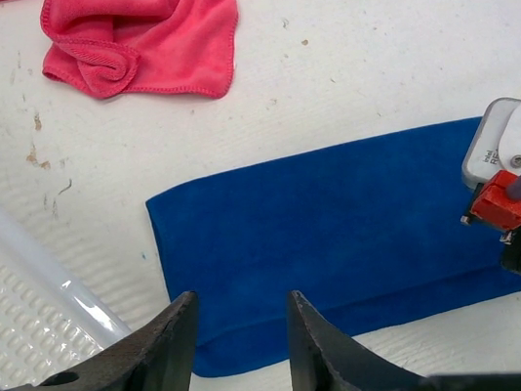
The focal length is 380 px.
[INFO] jaw tips to the blue cloth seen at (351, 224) forward along the approach axis: 13.9cm
[INFO] side shift to align with the blue cloth: Right: 8.3cm
